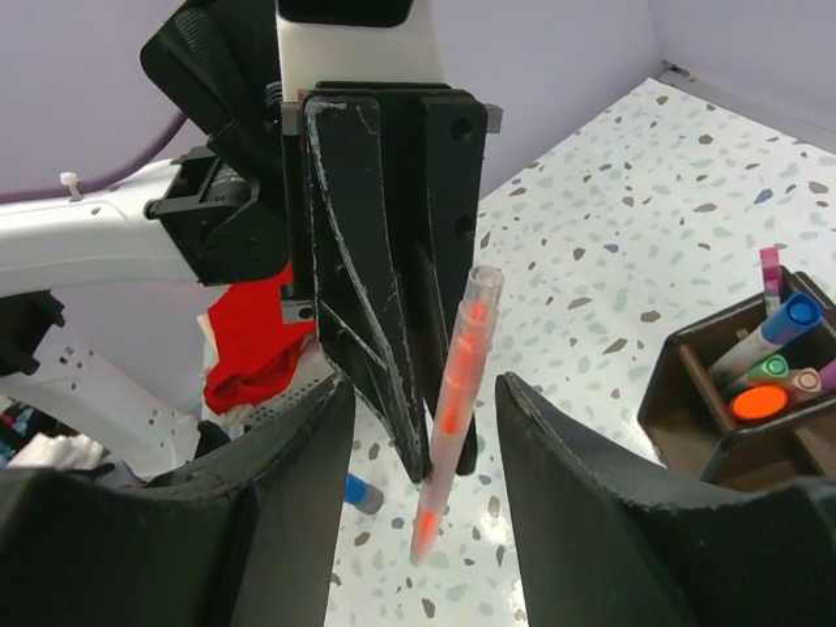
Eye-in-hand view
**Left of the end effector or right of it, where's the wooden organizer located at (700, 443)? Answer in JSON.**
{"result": "right"}

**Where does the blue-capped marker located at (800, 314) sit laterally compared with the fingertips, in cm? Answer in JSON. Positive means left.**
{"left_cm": -16.9}

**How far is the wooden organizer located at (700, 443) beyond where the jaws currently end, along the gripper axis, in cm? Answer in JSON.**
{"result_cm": 8.9}

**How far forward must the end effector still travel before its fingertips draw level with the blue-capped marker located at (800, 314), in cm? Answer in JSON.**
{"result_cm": 6.7}

